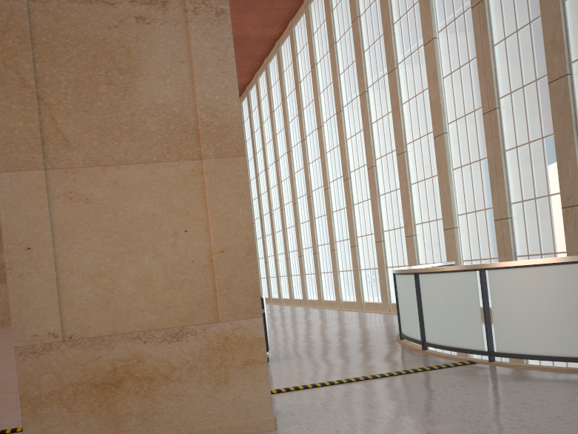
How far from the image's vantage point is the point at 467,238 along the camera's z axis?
2380 centimetres

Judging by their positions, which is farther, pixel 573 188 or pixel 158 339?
pixel 573 188

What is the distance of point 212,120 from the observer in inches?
331

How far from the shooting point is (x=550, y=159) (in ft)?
63.2

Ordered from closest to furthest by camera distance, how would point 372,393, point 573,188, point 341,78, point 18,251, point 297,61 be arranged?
point 18,251
point 372,393
point 573,188
point 341,78
point 297,61

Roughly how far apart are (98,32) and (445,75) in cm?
1845

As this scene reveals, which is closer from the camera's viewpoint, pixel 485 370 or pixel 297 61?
pixel 485 370

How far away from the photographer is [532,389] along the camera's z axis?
9.07m

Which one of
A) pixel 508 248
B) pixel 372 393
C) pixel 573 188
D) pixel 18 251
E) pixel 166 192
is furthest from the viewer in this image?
pixel 508 248

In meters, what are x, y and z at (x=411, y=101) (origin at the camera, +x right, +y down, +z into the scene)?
(4.93, -4.66, 27.28)

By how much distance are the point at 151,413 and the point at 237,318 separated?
1579mm

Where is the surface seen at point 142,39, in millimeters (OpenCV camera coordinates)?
(-1831, -2200, 8310)

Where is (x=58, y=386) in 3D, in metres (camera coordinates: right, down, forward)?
(-2.74, 2.01, 7.55)

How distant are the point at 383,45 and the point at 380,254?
929cm

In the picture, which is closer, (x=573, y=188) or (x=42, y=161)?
(x=42, y=161)

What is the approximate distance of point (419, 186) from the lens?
27.1 m

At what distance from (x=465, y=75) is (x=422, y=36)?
3.26m

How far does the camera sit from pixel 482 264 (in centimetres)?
1159

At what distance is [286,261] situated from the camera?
47.1m

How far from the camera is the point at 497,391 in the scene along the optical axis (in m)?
9.19

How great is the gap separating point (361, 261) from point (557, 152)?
624 inches

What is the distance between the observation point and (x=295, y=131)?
4275cm

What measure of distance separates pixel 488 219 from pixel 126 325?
55.8 feet
